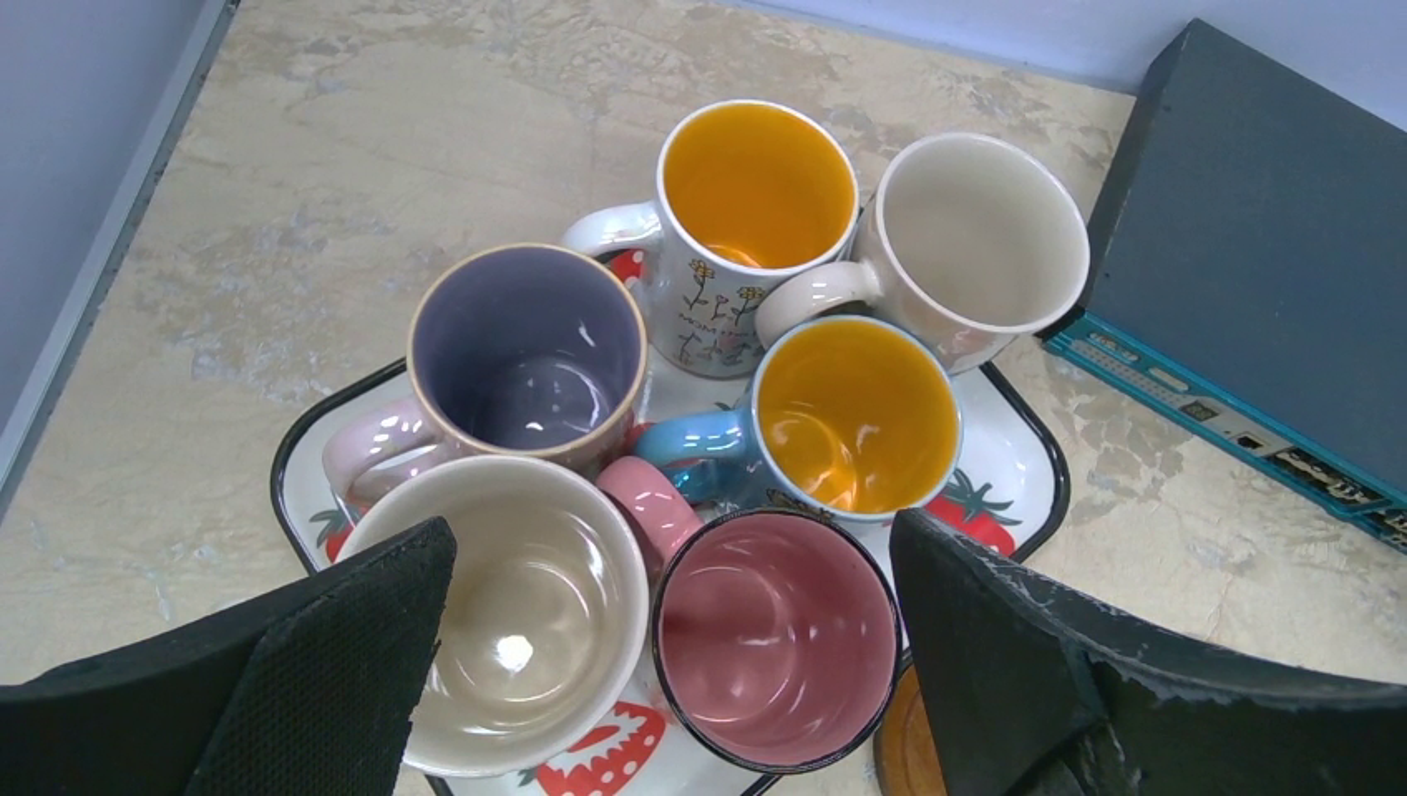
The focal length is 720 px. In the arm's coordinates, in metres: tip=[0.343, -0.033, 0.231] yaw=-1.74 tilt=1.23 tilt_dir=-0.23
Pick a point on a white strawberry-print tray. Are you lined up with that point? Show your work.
White strawberry-print tray: pixel (1006, 436)
Going straight down, the gripper lands at: (645, 581)
Gap right in the picture ≈ 0.213 m
Gap up in the picture ≈ 0.104 m
Picture right, in the arm's axes = (cos(yaw), sin(yaw)) = (cos(-1.74), sin(-1.74)) = (-0.168, -0.986)
Picture up, in the arm's axes = (-sin(yaw), cos(yaw)) = (0.986, -0.168)
Move = gap right · picture right + gap up · picture up = 0.213 · (-0.168, -0.986) + 0.104 · (0.986, -0.168) = (0.067, -0.227) m
Target = tip + move = (0.343, -0.033) + (0.067, -0.227) = (0.410, -0.260) m
Length of the move = √(0.067² + (-0.227)²) = 0.237 m
Lined up (within 0.02 m)? 0.237 ≥ 0.02, so no
